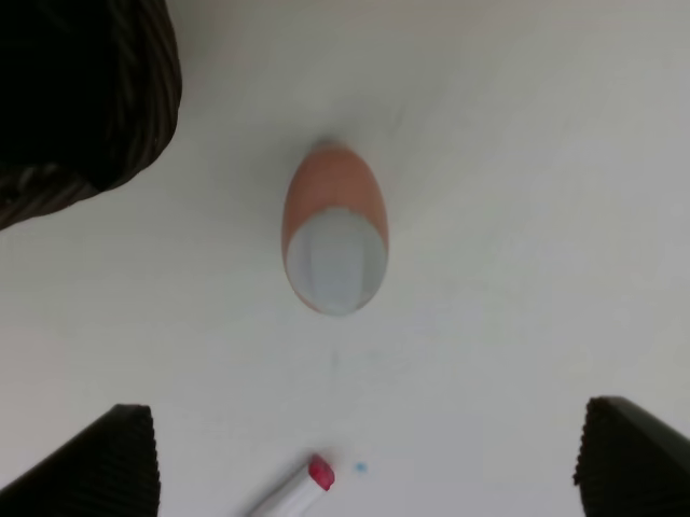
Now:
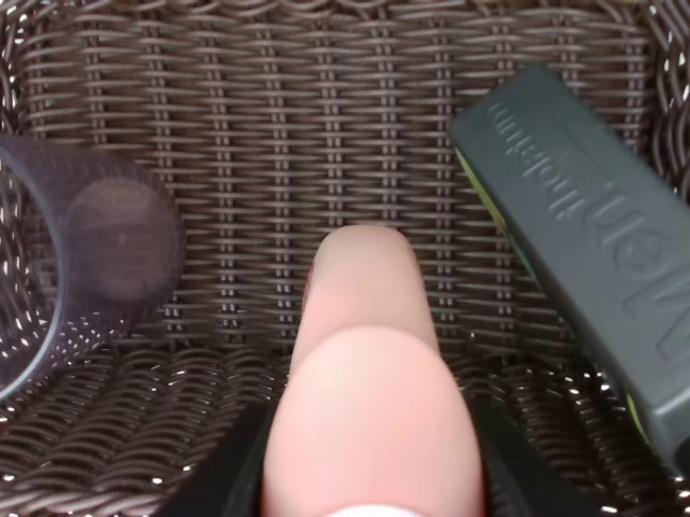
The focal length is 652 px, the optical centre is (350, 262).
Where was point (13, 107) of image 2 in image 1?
out of view
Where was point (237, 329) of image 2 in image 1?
out of view
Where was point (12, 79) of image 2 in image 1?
out of view
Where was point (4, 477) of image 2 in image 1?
out of view
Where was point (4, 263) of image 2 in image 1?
out of view
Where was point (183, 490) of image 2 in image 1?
on the gripper
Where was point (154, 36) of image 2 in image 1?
out of view
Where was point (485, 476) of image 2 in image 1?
on the gripper
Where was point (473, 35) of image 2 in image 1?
out of view
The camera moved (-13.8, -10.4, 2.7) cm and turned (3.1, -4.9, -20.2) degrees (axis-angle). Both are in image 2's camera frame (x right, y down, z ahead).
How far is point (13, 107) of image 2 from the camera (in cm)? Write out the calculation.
Match in image 1: out of view, so can't triangulate
Depth by eye ≈ 24.4 cm
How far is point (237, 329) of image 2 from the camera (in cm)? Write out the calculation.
Match in image 1: out of view, so can't triangulate
Depth by eye ≈ 24.9 cm
